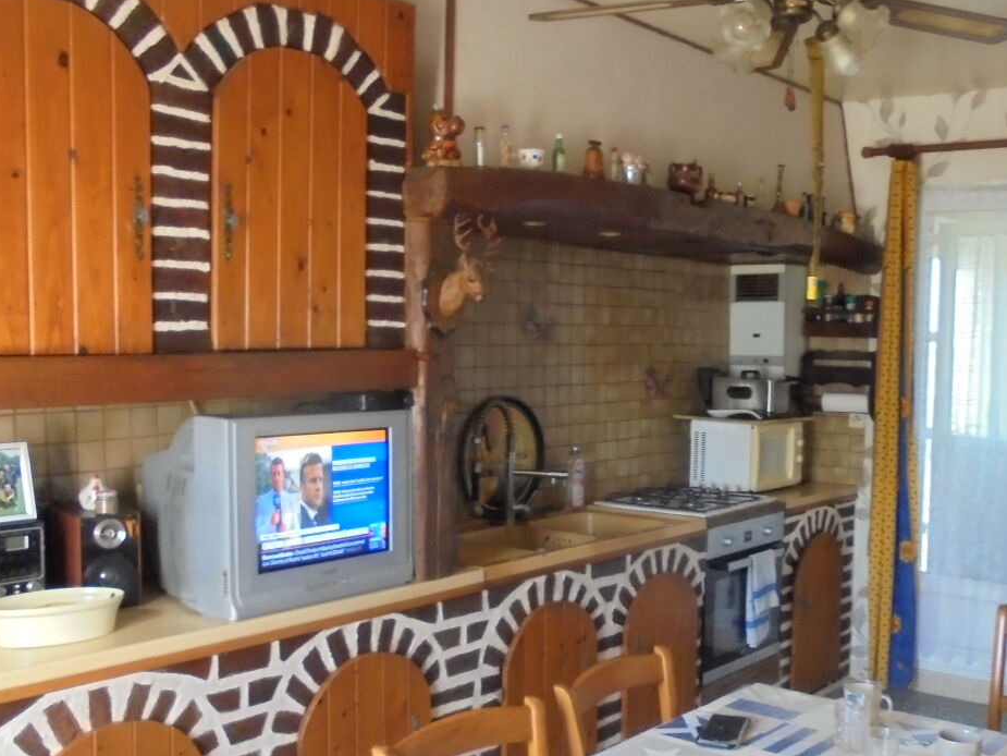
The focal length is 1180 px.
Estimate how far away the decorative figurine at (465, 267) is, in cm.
303.5
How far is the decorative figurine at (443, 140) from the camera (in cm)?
306.2
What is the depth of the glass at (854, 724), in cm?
238.6
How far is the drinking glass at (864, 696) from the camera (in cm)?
232.0
